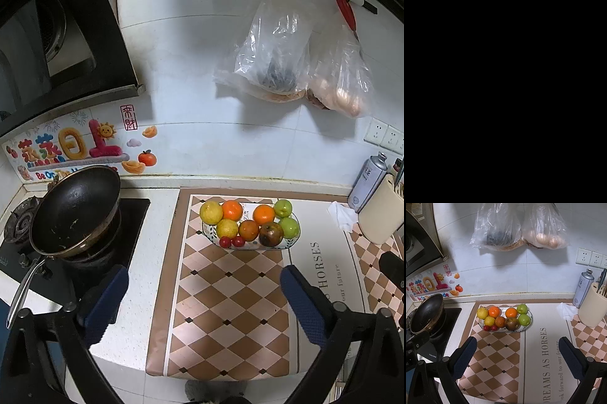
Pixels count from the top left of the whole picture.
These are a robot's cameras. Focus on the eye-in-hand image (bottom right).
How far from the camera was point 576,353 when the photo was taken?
0.067 meters

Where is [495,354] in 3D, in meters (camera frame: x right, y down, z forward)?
(-0.053, 0.225, 0.409)

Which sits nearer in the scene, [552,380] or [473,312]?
[552,380]

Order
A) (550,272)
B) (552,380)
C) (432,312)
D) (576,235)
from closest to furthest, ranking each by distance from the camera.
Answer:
(552,380) < (576,235) < (550,272) < (432,312)

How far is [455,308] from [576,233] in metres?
0.860

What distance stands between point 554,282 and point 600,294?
0.892 ft

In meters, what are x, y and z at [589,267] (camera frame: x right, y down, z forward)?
(0.456, -0.214, 0.403)

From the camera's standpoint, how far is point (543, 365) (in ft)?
1.112

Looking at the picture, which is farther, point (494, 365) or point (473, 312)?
point (473, 312)

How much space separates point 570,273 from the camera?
0.470 meters

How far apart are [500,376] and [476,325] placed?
0.304m

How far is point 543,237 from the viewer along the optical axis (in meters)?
0.284

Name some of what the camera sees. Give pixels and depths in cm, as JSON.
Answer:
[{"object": "brownish fruit", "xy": [512, 323], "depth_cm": 43.9}, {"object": "spray can", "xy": [582, 289], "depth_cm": 43.0}, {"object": "cream utensil holder", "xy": [595, 310], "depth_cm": 34.3}, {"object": "crumpled tissue", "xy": [567, 310], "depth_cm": 50.2}, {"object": "oval patterned plate", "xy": [523, 328], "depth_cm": 47.0}]

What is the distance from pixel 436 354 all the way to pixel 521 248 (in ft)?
2.334

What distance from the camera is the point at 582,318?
0.432 meters

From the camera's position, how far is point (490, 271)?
534 millimetres

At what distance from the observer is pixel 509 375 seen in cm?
33.4

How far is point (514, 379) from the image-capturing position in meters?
0.320
